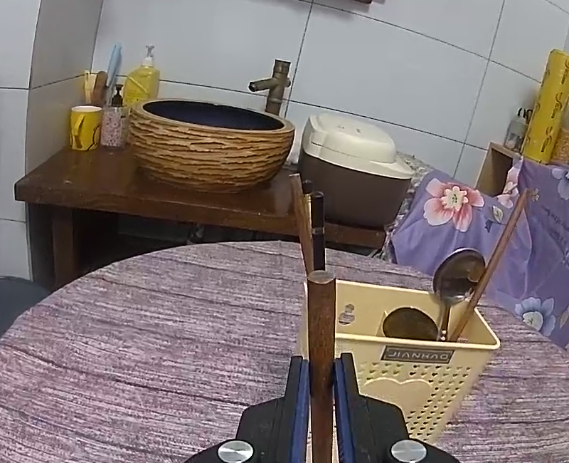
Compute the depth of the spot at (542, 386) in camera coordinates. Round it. I'd estimate 48 cm.
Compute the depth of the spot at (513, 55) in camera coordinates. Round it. I'd estimate 123 cm.
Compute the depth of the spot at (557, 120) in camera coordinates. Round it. I'd estimate 109 cm.
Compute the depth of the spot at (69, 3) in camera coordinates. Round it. I'd estimate 83 cm.
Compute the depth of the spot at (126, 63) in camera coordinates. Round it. I'd estimate 113 cm.
